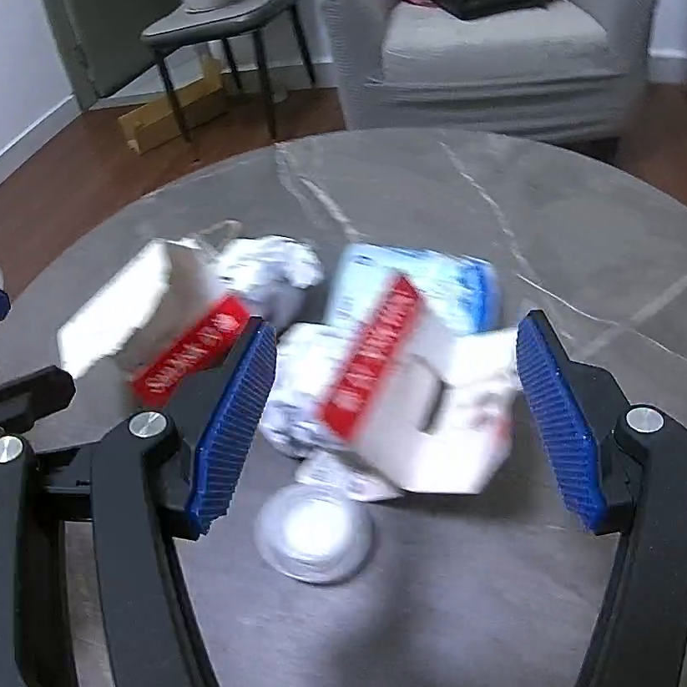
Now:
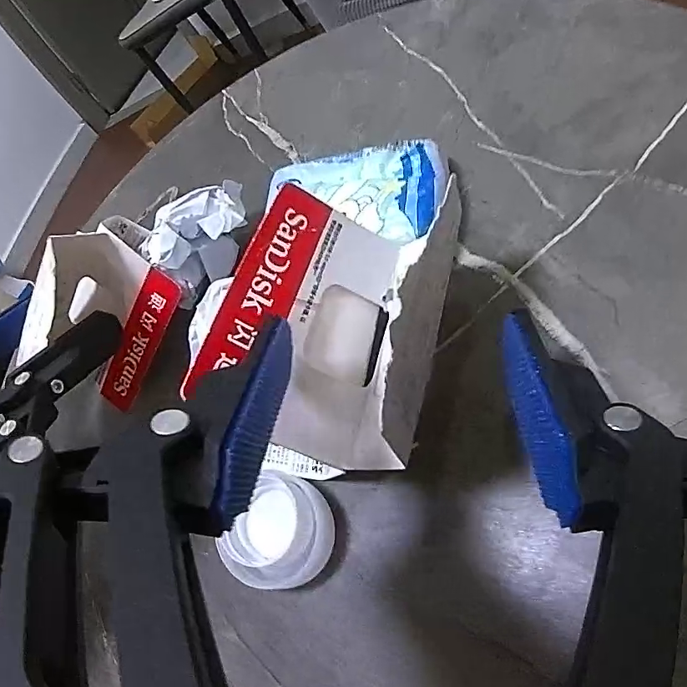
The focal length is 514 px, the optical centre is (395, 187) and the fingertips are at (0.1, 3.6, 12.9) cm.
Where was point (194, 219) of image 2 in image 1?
[281, 264]
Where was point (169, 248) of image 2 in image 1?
[258, 282]
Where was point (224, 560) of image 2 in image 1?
[263, 554]
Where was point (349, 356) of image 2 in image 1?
[418, 408]
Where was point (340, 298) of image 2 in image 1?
[416, 365]
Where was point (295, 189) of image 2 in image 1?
[407, 275]
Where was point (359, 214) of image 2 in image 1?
[432, 305]
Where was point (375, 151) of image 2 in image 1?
[438, 256]
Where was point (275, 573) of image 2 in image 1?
[312, 569]
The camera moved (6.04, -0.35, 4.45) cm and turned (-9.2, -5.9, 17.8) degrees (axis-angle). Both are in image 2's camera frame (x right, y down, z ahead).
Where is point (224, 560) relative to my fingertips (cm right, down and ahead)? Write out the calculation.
In image 1: (263, 554)
Lens distortion: too large to triangulate
Estimated depth ≈ 12.1 cm
Right of the camera ≈ -5.3 cm
Down from the camera ≈ 11.5 cm
From the fingertips = (right, down, depth) - fingertips = (-5.3, 11.5, 12.1) - (0.1, 3.6, 12.9) = (-5.4, 7.9, -0.8) cm
Is that point where the fingertips would close? no
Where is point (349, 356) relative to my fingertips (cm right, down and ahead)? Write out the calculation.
In image 1: (418, 408)
Lens distortion: significant, but it mostly cancels in the depth
Without the rotation = (418, 408) rotated by (9.2, 5.9, -17.8) degrees = (520, 295)
Shift in x = 520 - 349 = 171 px
Pixels from centre = 520 - 395 = 125 px
Depth = (focal length * move right - pixels from centre * move ahead) / shift = (514 * 6.04 - 125 * 4.45) / 171 = (3104.56 - 556.25) / 171 = 2548.31 / 171 = 14.9 cm
Right of the camera ≈ -1.4 cm
Down from the camera ≈ 5.1 cm
From the fingertips = (right, down, depth) - fingertips = (-1.4, 5.1, 14.9) - (0.1, 3.6, 12.9) = (-1.5, 1.5, 2.0) cm
Is that point where the fingertips would close? no
